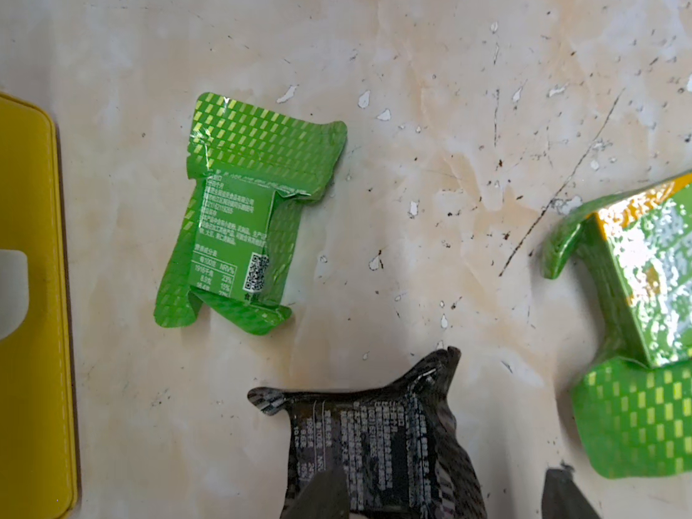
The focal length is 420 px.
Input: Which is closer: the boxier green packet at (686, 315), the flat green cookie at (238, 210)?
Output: The boxier green packet
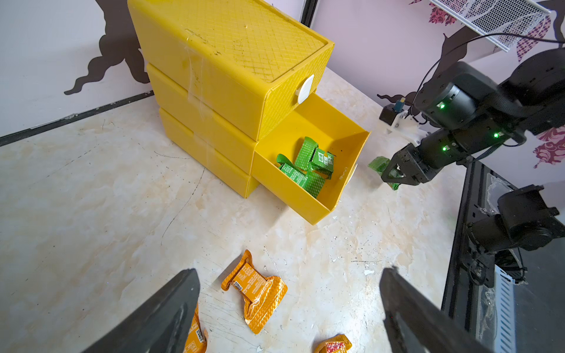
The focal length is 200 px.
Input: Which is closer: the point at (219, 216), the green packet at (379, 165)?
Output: The point at (219, 216)
